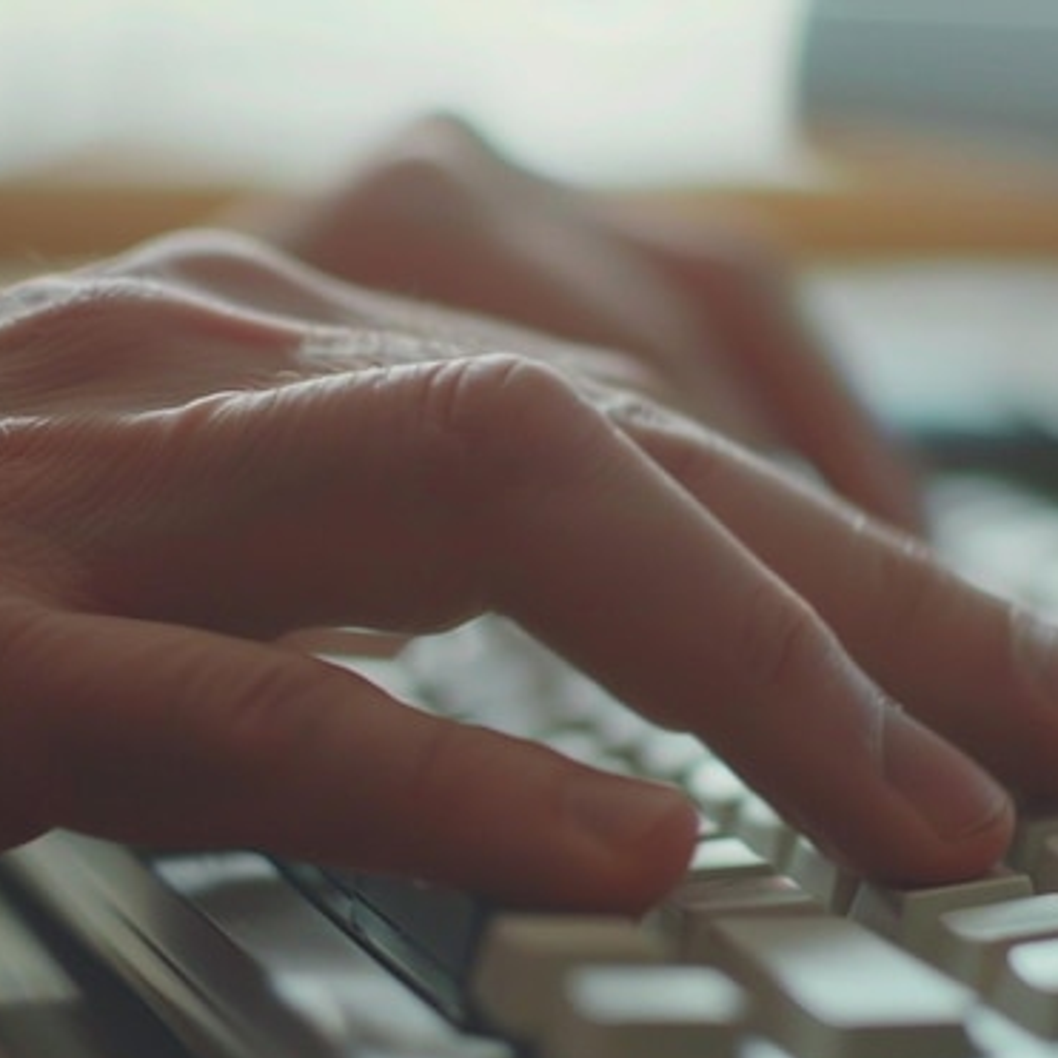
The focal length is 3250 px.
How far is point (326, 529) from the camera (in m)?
0.34
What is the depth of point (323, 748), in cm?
31.6
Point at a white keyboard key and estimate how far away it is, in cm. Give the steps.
Position in the image: (845, 996)
Edge pixels: (714, 942), (973, 1048)
Span in pixels = √((973 - 714)² + (1048 - 942)²) = 280 px
Real span ≈ 2.5 cm
Depth = focal length · real span / span in pixels = 3250 · 2.5 / 280 = 29.0 cm
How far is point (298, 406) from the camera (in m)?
0.34
